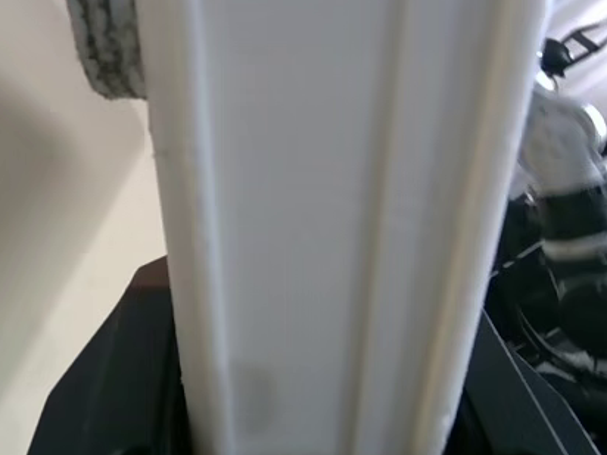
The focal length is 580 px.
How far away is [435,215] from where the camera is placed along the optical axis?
0.057 meters

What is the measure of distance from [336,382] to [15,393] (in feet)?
0.362

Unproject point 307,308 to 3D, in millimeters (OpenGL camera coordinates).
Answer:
(0, -8, -58)

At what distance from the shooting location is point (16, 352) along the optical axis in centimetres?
14.3

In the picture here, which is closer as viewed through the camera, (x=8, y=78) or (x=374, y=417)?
(x=374, y=417)

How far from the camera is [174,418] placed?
2.40 inches

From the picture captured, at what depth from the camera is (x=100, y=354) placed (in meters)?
0.064

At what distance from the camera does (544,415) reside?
6.3 centimetres

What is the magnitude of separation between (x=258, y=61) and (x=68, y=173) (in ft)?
0.527

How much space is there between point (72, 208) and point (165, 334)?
0.136 m

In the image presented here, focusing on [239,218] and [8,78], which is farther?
[8,78]

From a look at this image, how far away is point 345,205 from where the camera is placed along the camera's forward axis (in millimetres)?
57

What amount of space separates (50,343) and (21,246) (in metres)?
0.030

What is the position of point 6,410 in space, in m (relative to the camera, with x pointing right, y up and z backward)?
(-0.071, -0.044, -0.132)

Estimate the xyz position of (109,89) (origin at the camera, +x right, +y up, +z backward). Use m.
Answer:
(-0.020, 0.015, -0.059)

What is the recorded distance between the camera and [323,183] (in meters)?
0.056

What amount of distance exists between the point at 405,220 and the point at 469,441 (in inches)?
0.94

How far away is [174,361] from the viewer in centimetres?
6.5

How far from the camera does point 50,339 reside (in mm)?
154

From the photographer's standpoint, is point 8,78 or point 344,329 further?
point 8,78
